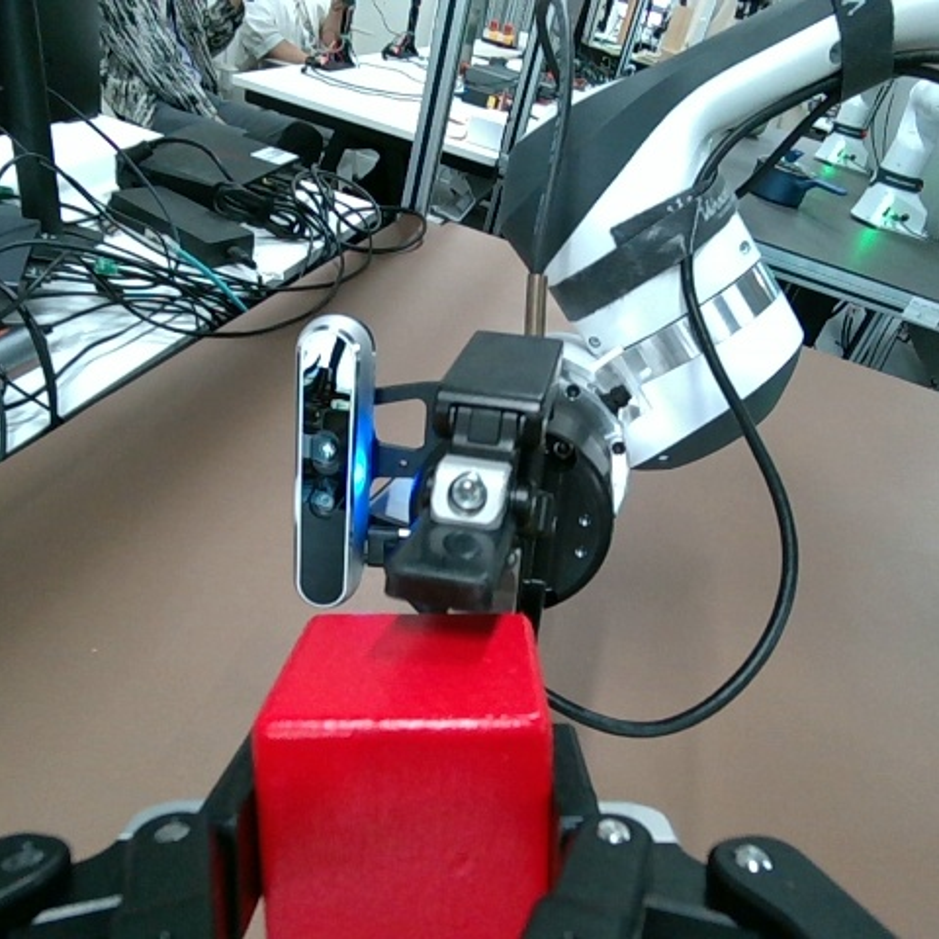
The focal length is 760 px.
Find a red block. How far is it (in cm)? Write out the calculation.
Position in the image: (403, 744)
Opposite edges: (257, 776), (550, 776)
Apparent size = 550 - 257 = 293 px
Actual size ~ 4.6 cm
Distance from the camera = focal length * actual size / apparent size = 760 * 4.6 / 293 = 11.9 cm
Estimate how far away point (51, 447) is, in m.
0.623
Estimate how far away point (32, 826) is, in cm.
38.2
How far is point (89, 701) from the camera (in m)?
0.445
